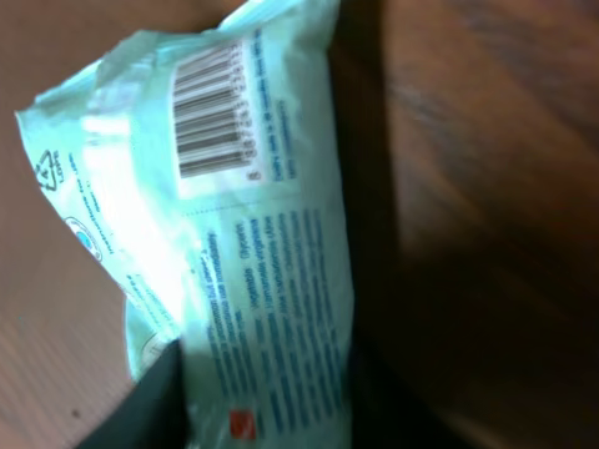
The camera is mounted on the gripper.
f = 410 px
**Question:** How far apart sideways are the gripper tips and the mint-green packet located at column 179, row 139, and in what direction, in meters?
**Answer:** Looks like 0.013 m to the left.

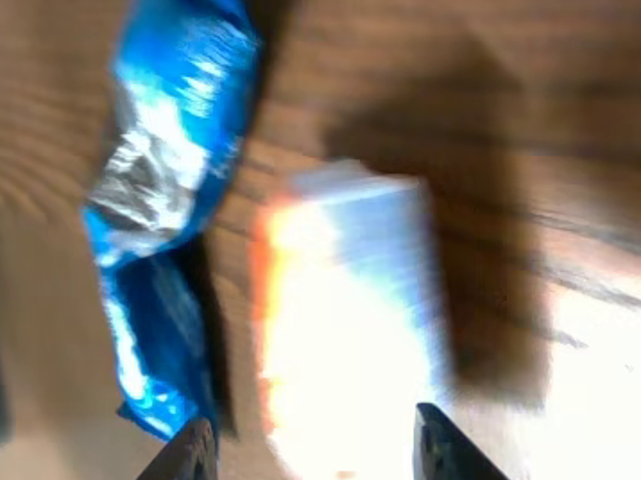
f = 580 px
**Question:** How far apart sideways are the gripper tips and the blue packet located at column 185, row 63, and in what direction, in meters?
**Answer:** Looks like 0.030 m to the left.

